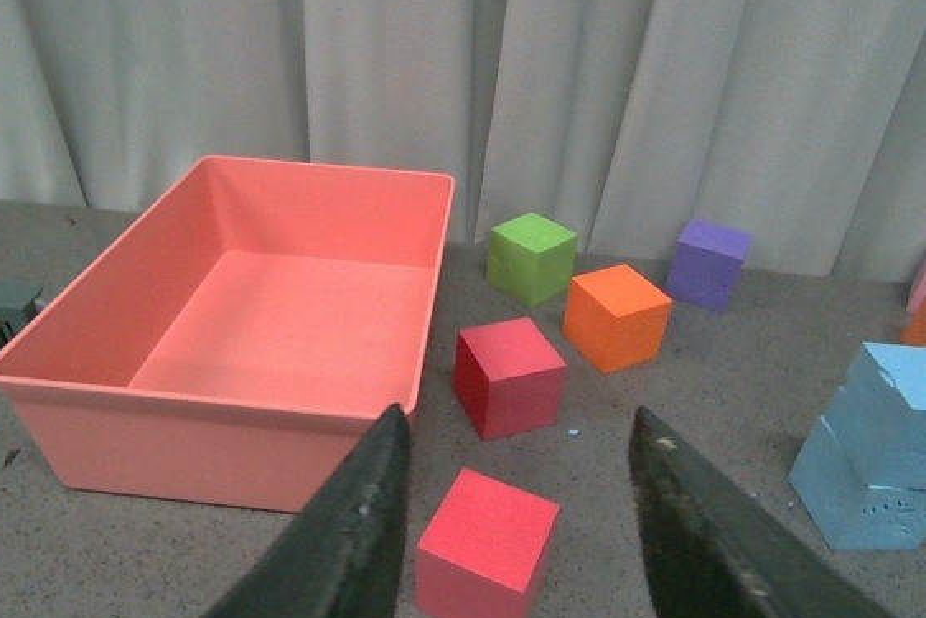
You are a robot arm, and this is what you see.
From the camera's view, to reach the coral bin located at column 226, row 351, which way must the red cube located at column 481, row 552 travel horizontally?
A) right
B) left
Answer: B
Direction check: does moving the purple cube located at column 712, row 249 to the coral bin located at column 226, row 351 mean going left or right in the image?
A) left
B) right
Answer: A
If the green cube located at column 529, row 248 had to go to where the purple cube located at column 712, row 249 is, what would the move be in the camera's left/right, up/down and forward/back directions?
A) right: 17.6 cm, down: 0.0 cm, forward: 1.0 cm
B) left: 17.6 cm, down: 0.0 cm, forward: 1.0 cm
Answer: A
Toward the green cube located at column 529, row 248: does the red cube located at column 481, row 552 go closer to the camera or farther from the camera?
A) farther
B) closer
Answer: A
